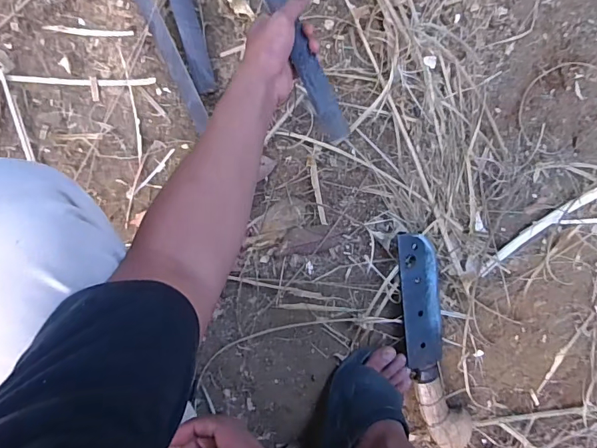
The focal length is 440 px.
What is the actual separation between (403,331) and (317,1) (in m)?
0.52

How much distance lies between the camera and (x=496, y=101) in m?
0.69

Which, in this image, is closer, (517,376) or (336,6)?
(336,6)

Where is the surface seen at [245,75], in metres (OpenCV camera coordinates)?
(-0.053, -0.149, 0.444)

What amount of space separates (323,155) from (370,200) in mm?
103

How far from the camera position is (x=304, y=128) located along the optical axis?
670 mm

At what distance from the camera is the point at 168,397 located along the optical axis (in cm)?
26.3

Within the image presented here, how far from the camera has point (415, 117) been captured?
2.200 ft

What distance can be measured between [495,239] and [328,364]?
333 millimetres

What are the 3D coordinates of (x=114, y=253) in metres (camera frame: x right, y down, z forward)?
(-0.135, 0.022, 0.328)

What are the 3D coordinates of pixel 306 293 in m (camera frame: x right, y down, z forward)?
(0.014, 0.107, 0.674)

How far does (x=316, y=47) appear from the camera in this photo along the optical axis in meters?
0.51

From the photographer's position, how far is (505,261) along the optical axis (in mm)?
702

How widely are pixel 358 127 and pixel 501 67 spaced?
9.74 inches

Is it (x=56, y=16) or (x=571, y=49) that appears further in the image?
(x=571, y=49)

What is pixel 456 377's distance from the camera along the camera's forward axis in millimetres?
724

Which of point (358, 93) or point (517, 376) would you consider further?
point (517, 376)

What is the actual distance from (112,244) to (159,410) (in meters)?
0.13

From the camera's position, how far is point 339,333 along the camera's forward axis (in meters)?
0.69

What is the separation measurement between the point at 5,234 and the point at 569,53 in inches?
31.45

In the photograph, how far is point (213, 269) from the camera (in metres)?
0.36
